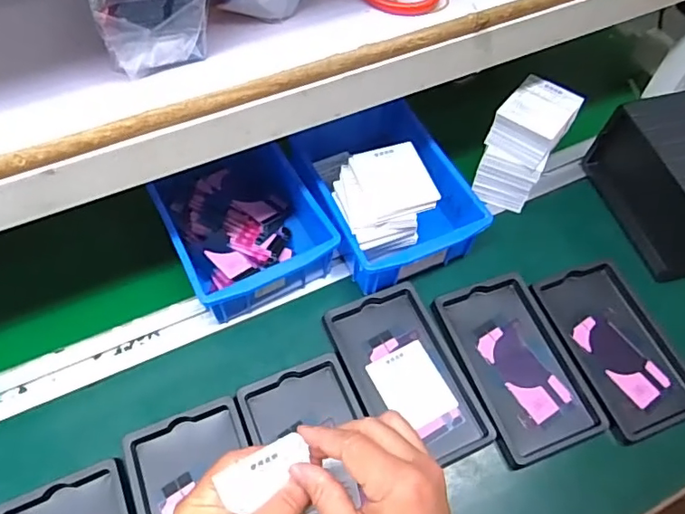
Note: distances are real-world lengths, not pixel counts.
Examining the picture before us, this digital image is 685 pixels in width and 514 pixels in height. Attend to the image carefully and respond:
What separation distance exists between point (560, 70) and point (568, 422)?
0.522 m

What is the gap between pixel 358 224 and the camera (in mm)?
477

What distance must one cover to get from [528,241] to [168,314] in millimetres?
361

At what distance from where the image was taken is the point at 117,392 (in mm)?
475

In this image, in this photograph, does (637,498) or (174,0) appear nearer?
(174,0)

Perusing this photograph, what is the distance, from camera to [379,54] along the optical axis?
0.376m

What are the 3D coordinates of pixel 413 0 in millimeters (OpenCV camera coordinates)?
(50, -182, 387)

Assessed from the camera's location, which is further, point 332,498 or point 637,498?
point 637,498

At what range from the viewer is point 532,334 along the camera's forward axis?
1.674 ft

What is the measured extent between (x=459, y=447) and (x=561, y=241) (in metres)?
0.234

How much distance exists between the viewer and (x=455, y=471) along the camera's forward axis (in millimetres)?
451

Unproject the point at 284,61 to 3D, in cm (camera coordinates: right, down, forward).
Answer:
(-3.7, -12.6, 35.3)

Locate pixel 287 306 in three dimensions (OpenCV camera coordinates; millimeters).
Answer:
(-53, 47, 520)

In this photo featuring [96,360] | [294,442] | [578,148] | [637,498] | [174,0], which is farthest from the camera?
[578,148]

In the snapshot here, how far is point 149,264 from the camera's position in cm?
53.5

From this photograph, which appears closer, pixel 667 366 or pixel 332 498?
pixel 332 498

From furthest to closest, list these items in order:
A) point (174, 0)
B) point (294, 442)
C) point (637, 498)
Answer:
1. point (637, 498)
2. point (294, 442)
3. point (174, 0)

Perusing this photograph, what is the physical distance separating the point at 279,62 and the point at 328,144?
0.824 feet

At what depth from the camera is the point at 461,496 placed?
443 mm

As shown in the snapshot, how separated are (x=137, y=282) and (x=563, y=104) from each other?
1.436 feet

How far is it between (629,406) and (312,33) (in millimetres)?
407

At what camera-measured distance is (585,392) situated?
1.576ft

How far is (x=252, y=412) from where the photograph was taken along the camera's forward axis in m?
0.459
